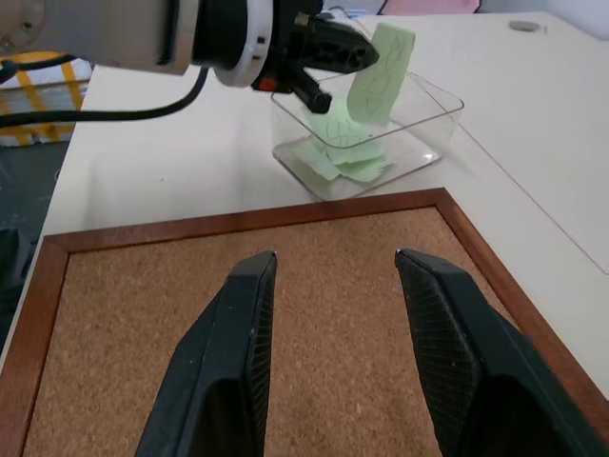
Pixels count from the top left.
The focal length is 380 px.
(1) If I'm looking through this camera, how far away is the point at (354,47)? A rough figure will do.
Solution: about 24 cm
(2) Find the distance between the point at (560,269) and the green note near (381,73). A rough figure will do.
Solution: about 20 cm
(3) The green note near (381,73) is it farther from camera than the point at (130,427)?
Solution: yep
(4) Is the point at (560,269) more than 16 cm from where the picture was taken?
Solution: yep
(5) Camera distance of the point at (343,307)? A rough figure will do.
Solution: about 22 cm
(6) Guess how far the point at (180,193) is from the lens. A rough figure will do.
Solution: about 31 cm
